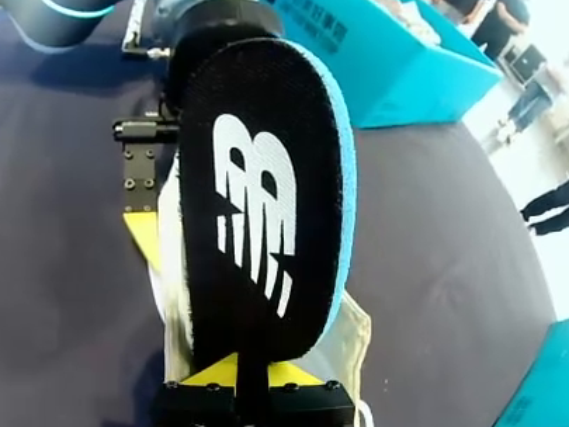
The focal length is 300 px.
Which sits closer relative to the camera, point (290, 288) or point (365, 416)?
point (290, 288)

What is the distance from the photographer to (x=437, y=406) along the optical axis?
0.703ft

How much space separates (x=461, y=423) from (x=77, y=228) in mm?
411

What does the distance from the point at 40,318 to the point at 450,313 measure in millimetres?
373

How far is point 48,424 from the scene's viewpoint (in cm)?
11.3

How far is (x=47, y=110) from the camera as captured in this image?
22.4cm

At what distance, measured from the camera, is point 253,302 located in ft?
0.326

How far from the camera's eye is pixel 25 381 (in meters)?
0.121

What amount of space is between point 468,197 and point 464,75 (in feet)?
0.564

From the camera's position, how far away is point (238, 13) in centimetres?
13.0

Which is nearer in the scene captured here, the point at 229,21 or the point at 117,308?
the point at 229,21

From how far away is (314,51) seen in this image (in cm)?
34.3

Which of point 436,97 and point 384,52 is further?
point 436,97

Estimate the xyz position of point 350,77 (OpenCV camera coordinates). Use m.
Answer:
(0.079, -0.158, 0.314)

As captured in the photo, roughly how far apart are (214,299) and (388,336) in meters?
0.183

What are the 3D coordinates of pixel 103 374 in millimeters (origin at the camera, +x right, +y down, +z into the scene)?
(-120, 106, 149)

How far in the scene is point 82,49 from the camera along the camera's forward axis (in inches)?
10.97
